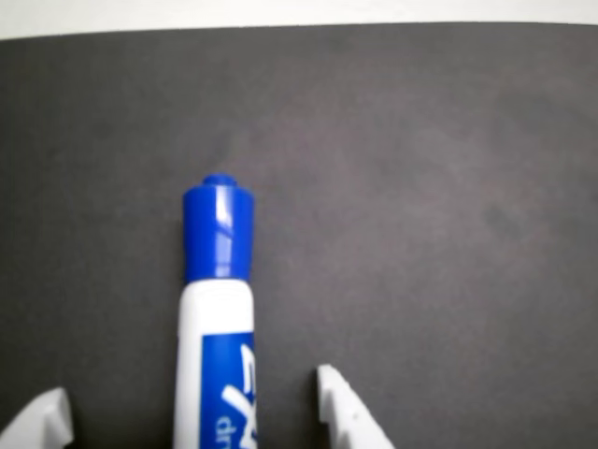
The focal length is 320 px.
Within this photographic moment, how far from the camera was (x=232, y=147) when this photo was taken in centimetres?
10.0

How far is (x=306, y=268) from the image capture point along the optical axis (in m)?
0.089

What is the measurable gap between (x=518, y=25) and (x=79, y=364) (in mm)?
178

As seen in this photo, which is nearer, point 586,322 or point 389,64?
point 586,322

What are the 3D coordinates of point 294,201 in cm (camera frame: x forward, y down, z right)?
(9.5, -0.8, -0.1)

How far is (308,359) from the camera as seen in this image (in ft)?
0.271

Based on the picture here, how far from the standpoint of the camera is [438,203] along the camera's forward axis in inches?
3.80

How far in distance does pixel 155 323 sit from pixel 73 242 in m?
0.033

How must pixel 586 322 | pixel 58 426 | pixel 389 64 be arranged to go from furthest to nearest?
pixel 389 64, pixel 586 322, pixel 58 426

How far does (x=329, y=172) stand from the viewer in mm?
98

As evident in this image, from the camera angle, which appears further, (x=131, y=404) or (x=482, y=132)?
(x=482, y=132)

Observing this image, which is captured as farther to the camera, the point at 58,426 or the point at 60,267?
the point at 60,267

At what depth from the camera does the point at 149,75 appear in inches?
4.21

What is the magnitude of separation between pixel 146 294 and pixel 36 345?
29mm

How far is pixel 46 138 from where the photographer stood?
0.099 m

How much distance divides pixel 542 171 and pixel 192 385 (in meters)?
0.115

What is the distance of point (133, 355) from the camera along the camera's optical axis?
0.082 m

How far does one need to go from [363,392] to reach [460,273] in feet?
0.136

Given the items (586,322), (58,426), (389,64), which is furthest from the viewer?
(389,64)

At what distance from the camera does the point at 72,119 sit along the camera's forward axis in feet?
0.332

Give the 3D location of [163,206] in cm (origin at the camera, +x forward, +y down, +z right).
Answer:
(9.4, -0.7, -3.9)

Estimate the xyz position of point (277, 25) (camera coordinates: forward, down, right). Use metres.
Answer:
(0.114, -0.071, -0.007)

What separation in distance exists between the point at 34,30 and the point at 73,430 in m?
0.130
